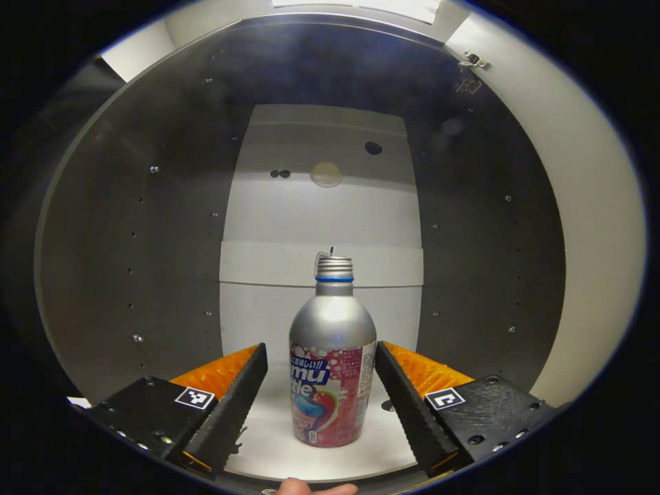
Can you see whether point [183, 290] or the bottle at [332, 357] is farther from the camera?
Point [183, 290].
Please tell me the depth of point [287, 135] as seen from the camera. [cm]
38.8 cm.
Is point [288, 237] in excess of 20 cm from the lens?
Yes.
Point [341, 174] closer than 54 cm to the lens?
Yes.
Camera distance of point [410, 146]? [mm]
412 mm.
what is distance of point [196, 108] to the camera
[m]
0.177 m.
